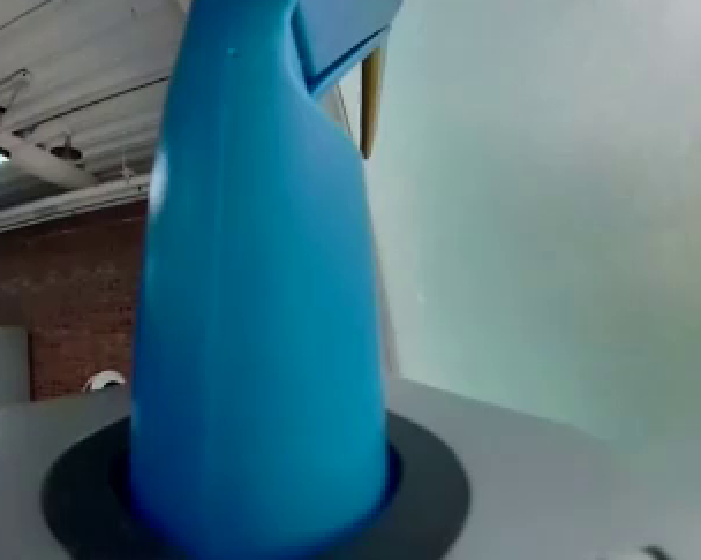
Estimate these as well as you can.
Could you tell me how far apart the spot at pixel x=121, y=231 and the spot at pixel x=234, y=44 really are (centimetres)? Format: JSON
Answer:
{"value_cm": 302.6}
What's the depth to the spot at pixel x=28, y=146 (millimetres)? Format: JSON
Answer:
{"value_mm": 1702}
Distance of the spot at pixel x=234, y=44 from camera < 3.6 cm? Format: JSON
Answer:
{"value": false}
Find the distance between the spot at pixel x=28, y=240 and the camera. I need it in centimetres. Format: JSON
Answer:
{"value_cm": 240.1}
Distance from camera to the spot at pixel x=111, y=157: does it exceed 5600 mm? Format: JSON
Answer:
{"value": false}
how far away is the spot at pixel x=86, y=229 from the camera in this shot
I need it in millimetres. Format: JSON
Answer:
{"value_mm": 2429}
